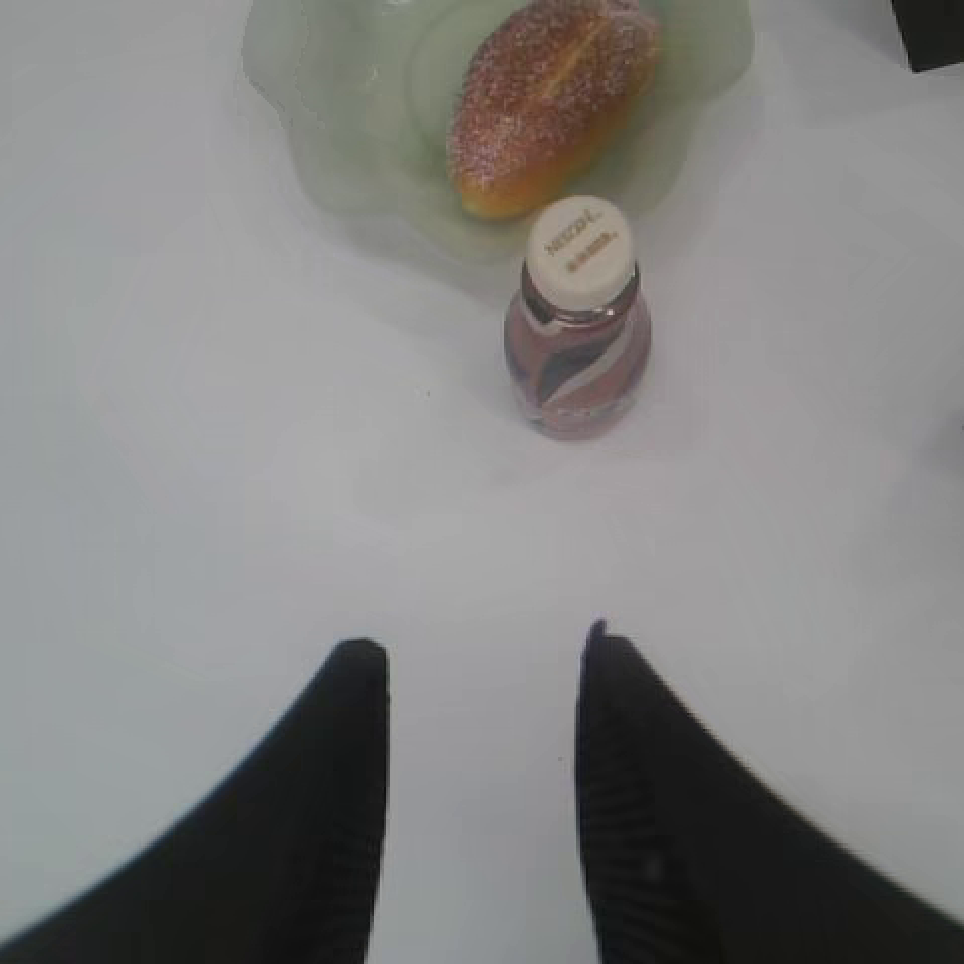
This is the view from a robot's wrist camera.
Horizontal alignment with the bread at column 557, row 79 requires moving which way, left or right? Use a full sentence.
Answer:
With the gripper as reference, the bread at column 557, row 79 sits to the right.
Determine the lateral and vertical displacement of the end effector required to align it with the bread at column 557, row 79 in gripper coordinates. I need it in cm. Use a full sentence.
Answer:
To line the gripper up with the bread at column 557, row 79 in its own frame, it should move 3.4 centimeters to the right and 6.8 centimeters up.
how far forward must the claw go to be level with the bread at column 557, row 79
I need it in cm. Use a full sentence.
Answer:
Measured along the approach axis, the fingertips are short of the bread at column 557, row 79 by 33.6 centimeters.
